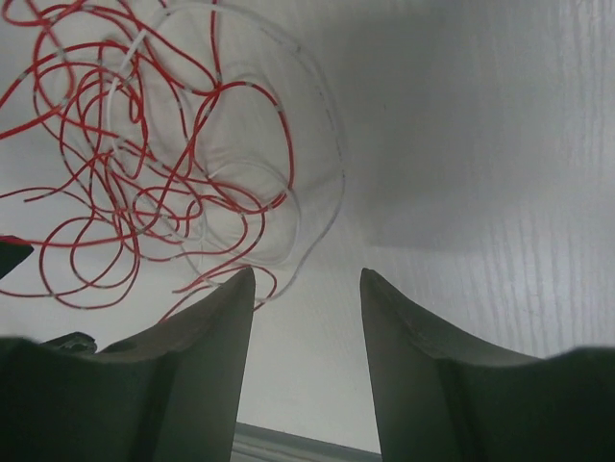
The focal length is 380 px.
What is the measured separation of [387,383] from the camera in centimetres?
9.9

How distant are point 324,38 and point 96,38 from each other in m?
0.106

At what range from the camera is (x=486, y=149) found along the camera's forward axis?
0.125m

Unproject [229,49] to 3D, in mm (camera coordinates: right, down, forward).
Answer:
(-30, -70, 141)

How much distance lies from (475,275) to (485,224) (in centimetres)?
2.5

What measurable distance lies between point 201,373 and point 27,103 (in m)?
0.208

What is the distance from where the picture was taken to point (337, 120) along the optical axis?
0.459ft

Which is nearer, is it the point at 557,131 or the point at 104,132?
the point at 557,131

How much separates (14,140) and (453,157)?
249mm

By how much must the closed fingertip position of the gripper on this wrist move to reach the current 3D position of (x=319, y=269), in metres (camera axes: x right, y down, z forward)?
(0.007, -0.001, 0.037)

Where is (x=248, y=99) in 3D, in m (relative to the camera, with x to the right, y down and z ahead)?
(-0.024, -0.054, 0.150)

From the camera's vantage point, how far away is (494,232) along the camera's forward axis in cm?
14.0

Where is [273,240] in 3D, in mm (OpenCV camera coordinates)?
(-18, 2, 187)

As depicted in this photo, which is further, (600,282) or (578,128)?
(600,282)

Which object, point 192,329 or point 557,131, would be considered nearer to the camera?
point 192,329

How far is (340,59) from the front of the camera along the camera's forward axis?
128mm

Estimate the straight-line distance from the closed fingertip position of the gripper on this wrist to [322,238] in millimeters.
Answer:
31

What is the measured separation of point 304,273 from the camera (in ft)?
0.629

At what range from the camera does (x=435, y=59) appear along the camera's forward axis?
0.116m

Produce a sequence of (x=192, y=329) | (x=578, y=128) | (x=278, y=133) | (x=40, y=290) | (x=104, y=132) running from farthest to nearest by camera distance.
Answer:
(x=40, y=290), (x=104, y=132), (x=278, y=133), (x=578, y=128), (x=192, y=329)

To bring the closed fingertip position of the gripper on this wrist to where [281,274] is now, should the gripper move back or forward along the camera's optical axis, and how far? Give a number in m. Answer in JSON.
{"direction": "forward", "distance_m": 0.049}

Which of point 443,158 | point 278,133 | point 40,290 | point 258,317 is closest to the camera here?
point 443,158

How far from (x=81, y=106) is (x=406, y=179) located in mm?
165

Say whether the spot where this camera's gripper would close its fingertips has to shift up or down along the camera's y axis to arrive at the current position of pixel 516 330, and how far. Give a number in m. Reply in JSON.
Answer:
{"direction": "down", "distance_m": 0.023}

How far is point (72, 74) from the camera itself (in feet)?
0.585

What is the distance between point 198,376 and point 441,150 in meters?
0.106

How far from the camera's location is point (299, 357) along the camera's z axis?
235mm
